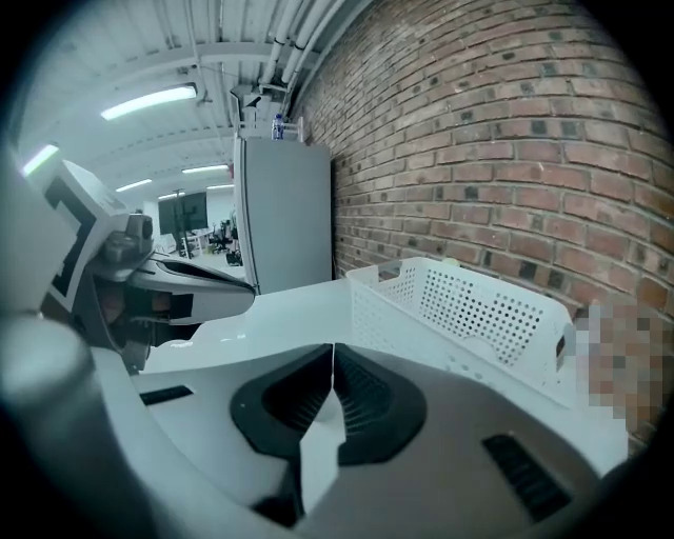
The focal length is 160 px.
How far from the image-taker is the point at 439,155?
0.392 m

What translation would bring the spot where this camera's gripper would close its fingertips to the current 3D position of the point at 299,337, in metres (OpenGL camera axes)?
(-0.101, -0.143, -0.316)

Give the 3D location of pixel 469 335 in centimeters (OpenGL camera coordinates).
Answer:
(30.8, -15.8, -29.6)

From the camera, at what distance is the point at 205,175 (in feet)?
10.898

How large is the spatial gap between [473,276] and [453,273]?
0.158ft

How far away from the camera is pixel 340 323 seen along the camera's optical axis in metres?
0.481

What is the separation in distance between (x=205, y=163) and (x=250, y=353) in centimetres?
510.2

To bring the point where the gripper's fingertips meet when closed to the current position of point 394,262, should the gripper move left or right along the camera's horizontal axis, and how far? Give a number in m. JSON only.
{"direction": "right", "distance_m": 0.139}

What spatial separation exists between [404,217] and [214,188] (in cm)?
555.1

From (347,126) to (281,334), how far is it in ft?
3.619

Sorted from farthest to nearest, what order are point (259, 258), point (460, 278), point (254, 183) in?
point (259, 258)
point (254, 183)
point (460, 278)

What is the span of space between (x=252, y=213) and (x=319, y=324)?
2.217 feet

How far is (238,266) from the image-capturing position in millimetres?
2941

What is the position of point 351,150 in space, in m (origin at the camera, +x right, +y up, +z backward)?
(0.075, 0.668, -0.780)

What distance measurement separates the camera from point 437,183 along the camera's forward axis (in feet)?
1.414

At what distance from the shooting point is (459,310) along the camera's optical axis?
318mm

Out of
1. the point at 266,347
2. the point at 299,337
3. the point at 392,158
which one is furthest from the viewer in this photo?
the point at 392,158

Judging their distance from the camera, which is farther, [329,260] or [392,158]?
[329,260]

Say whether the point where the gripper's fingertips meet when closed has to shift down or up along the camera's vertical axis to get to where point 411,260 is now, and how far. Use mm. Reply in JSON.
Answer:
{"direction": "up", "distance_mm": 72}

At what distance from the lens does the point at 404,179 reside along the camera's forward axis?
536 mm

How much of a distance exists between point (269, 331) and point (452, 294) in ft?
1.674

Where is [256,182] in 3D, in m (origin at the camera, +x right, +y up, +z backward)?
(-0.427, 0.448, -0.724)

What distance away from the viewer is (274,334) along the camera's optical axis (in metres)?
0.428

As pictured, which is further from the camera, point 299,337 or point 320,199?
point 320,199

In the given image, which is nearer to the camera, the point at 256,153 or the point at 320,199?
the point at 256,153

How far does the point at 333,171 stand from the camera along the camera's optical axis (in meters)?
0.993

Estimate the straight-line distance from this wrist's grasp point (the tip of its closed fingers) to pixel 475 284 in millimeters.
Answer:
354
